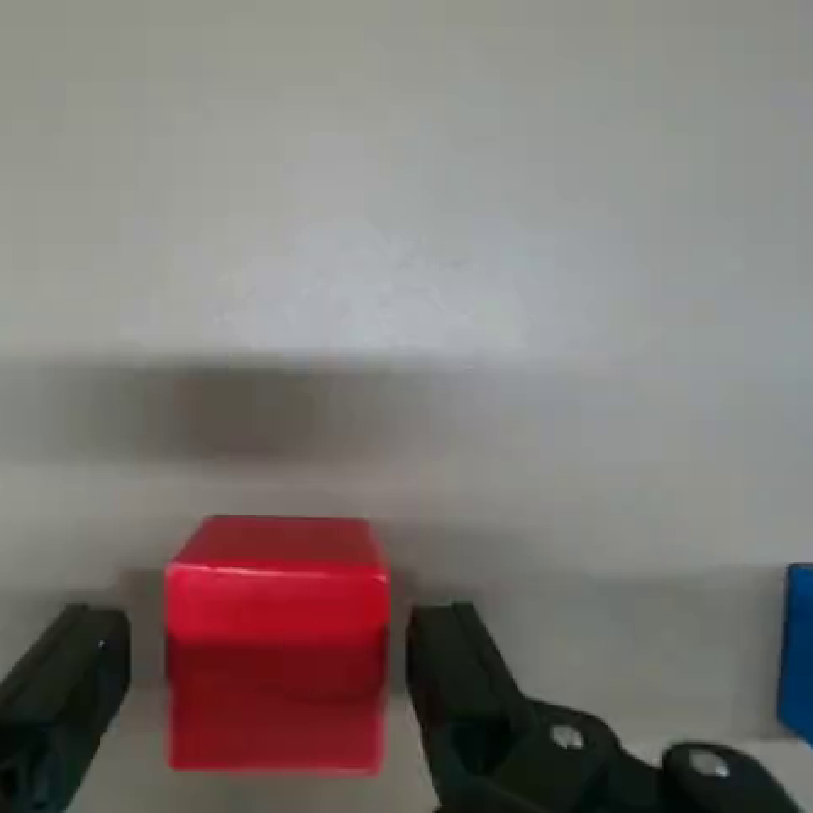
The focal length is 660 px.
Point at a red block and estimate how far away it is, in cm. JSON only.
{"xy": [278, 600], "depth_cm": 12.7}
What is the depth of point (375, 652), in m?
0.13
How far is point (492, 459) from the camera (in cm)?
18.6
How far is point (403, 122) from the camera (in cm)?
17.9
